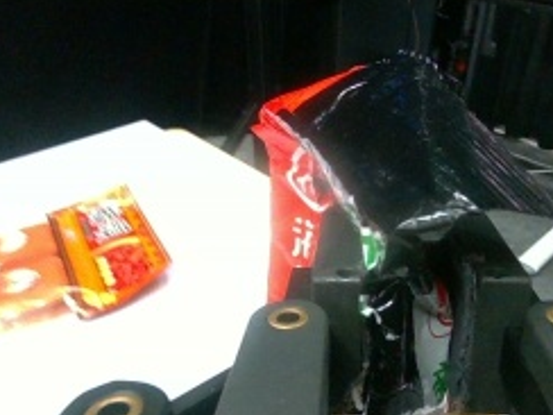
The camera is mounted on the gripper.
What's the camera's distance to the orange packet at pixel [103, 246]?
51.7 centimetres

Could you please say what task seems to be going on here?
The gripper seems to be picking up or moving a shiny black and red package.

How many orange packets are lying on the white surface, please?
There is one orange packet on the white surface.

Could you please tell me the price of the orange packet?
Sorry, the photo can't show that.

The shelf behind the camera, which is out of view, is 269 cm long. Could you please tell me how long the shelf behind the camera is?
The shelf behind the camera is 269 cm long.

